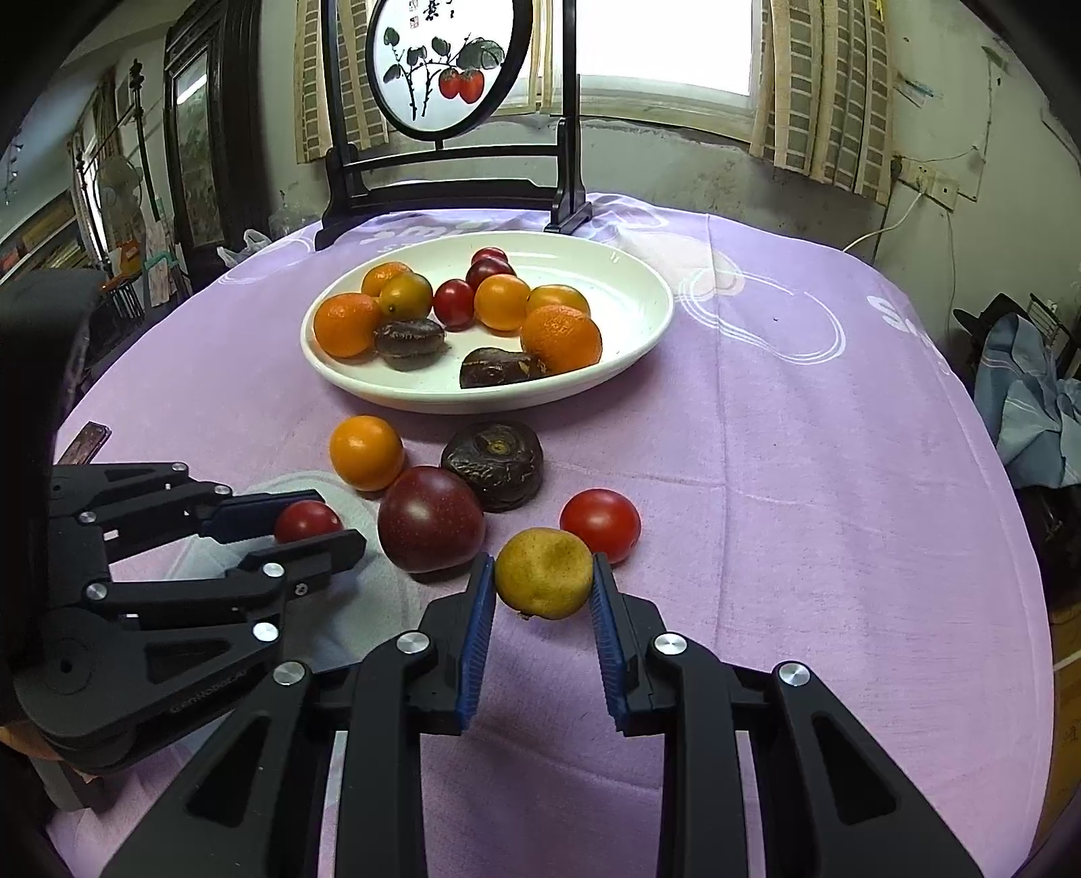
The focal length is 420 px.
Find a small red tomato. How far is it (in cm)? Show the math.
Position in the image: (598, 517)
Edge pixels: (572, 497), (635, 543)
Apparent size = sqrt((635 - 572)^2 + (543 - 497)^2) = 78 px
Real size ≈ 3.0 cm
Depth = focal length * real size / apparent size = 420 * 3.0 / 78 = 16.2 cm
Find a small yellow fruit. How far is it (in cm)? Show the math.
Position in the image: (542, 568)
Edge pixels: (536, 615), (551, 528)
Apparent size = sqrt((551 - 536)^2 + (615 - 528)^2) = 88 px
Real size ≈ 2.4 cm
Depth = focal length * real size / apparent size = 420 * 2.4 / 88 = 11.5 cm
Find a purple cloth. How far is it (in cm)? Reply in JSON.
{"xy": [812, 473], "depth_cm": 18.7}
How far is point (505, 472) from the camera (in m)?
0.173
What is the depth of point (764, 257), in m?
0.371
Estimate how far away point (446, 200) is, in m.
0.453
